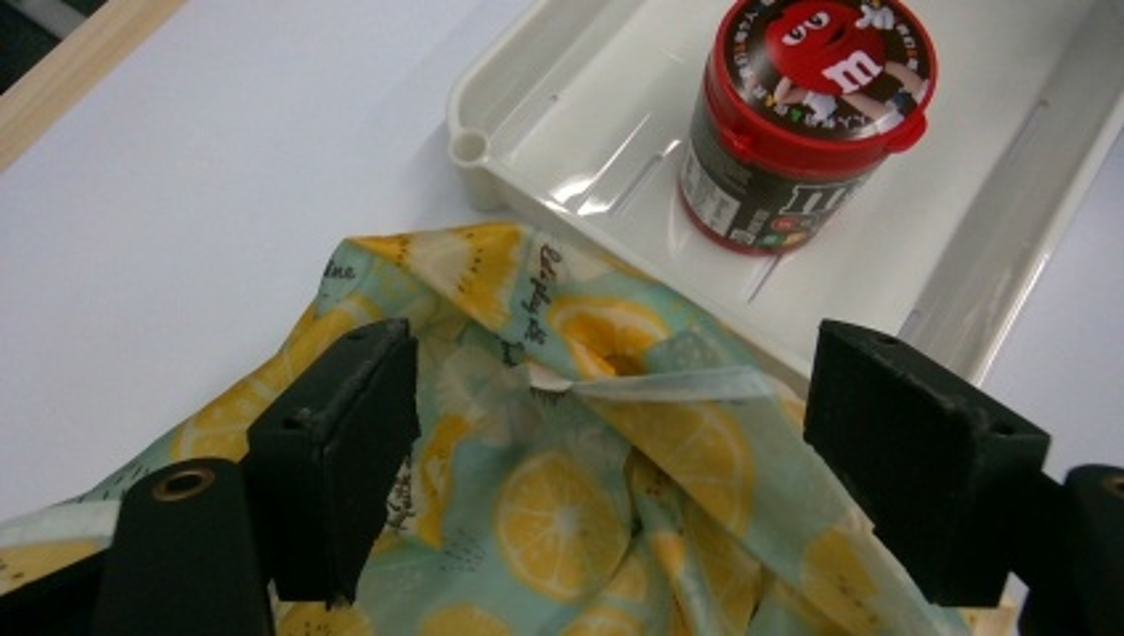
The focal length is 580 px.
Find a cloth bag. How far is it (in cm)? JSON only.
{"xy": [584, 488], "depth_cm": 19.3}
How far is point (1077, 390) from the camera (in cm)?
21.4
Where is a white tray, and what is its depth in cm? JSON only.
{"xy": [584, 120], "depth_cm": 26.0}
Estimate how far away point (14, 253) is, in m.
0.254
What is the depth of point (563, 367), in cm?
14.8
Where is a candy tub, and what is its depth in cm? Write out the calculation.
Position in the image: (799, 125)
Edge pixels: (690, 127), (926, 127)
Span in the image = 926 − 690 = 236 px
Real span ≈ 7.0 cm
Depth = focal length × real span ÷ span in the image = 580 × 7.0 ÷ 236 = 17.2 cm
